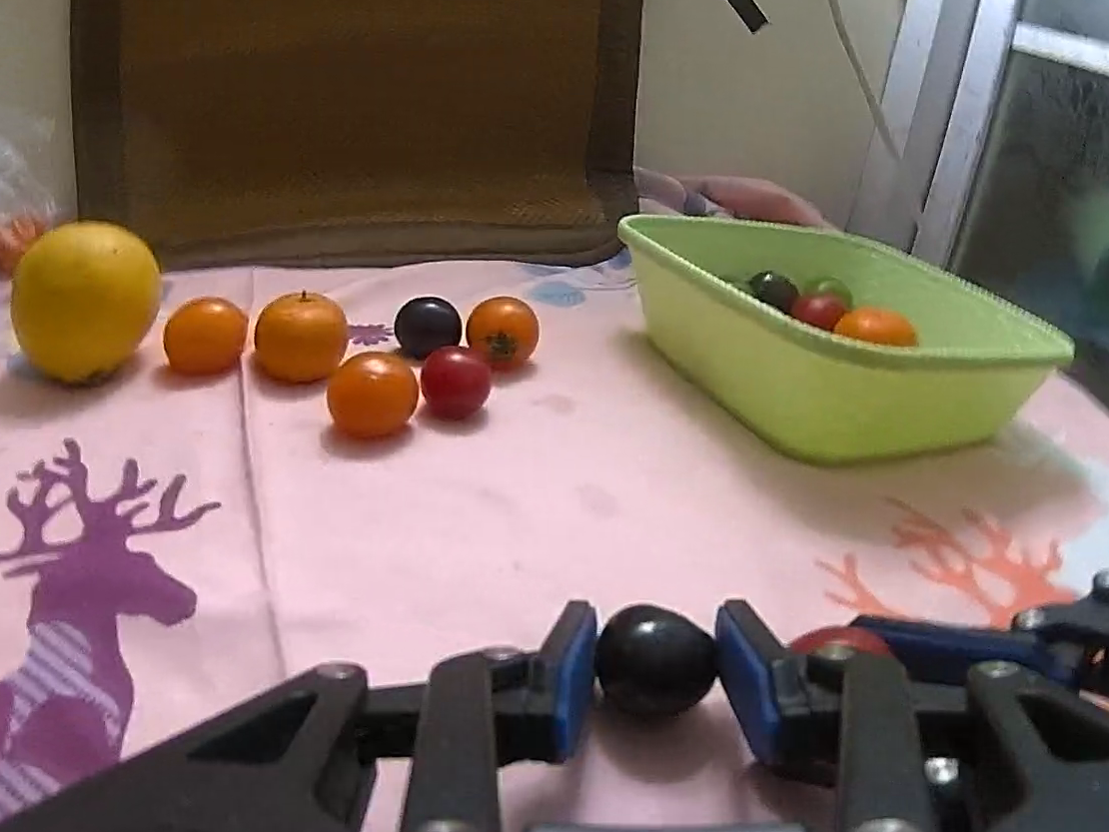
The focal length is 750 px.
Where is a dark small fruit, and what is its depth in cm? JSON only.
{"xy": [429, 325], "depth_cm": 29.0}
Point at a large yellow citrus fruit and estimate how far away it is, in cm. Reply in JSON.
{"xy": [85, 289], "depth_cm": 20.1}
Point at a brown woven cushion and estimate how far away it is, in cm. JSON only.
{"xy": [357, 0], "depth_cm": 37.6}
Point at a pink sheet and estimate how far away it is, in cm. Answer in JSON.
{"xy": [650, 482], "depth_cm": 24.4}
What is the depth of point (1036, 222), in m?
0.58
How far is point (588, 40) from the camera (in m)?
0.46
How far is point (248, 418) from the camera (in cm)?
22.4
